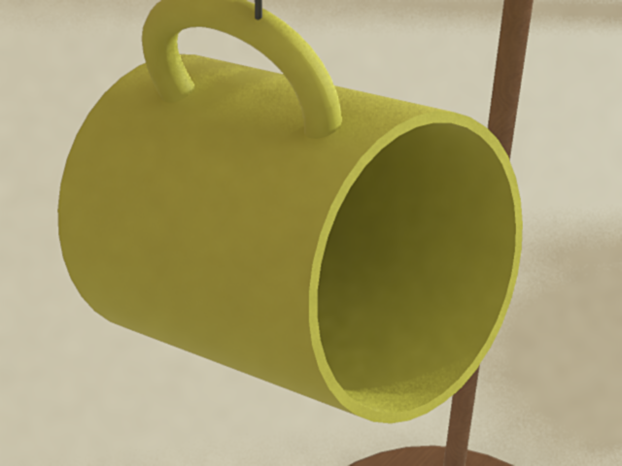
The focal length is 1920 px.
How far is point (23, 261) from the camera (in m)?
1.042
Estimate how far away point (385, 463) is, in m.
0.948
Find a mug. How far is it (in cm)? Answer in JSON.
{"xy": [255, 203], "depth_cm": 49.6}
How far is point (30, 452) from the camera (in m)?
0.965
